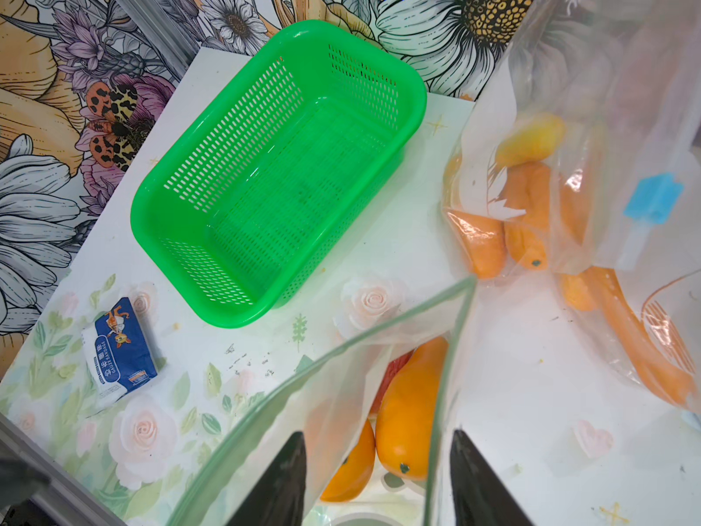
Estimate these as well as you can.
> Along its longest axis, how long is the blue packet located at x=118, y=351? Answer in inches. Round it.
approximately 4in
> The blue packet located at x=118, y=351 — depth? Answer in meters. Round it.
approximately 0.41m
